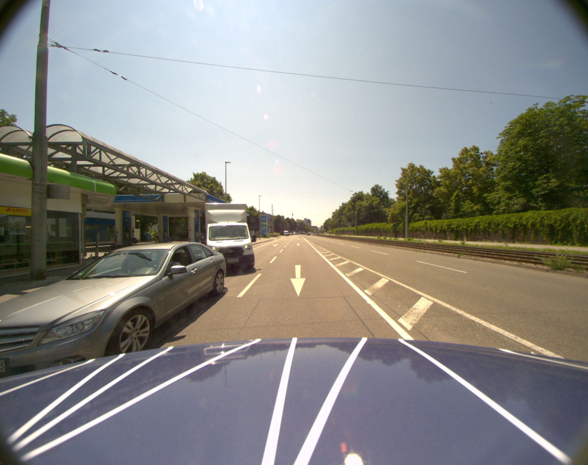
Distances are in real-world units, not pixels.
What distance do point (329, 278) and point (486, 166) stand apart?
3898 centimetres

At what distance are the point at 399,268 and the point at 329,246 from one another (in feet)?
43.8

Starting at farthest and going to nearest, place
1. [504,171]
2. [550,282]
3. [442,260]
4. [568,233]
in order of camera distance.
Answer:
[504,171] → [568,233] → [442,260] → [550,282]

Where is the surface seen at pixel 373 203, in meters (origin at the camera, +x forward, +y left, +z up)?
(66.57, -25.28, 9.98)

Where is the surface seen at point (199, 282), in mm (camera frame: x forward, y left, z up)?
(4303, 1998, -993)

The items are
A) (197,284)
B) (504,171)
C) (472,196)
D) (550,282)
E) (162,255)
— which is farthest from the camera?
(472,196)

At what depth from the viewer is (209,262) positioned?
525 cm

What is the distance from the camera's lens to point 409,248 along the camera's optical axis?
19048mm

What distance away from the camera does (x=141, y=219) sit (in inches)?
1634

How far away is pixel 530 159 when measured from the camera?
2044 cm

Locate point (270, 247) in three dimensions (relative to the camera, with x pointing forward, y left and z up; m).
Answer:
(24.62, 2.92, -1.47)

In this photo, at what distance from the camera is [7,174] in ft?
20.3

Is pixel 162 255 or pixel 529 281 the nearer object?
pixel 162 255

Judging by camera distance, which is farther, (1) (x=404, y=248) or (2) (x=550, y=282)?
(1) (x=404, y=248)

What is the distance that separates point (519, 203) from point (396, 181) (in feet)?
83.8

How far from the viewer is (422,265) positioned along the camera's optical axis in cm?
967

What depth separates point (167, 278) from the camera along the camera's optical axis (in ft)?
11.4

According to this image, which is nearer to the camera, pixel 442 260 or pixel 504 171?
pixel 442 260

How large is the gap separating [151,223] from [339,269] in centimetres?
5047

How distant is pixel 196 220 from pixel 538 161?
37985 mm

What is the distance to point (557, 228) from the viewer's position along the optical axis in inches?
659

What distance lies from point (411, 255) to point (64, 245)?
2183cm

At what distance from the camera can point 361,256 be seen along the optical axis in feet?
43.8
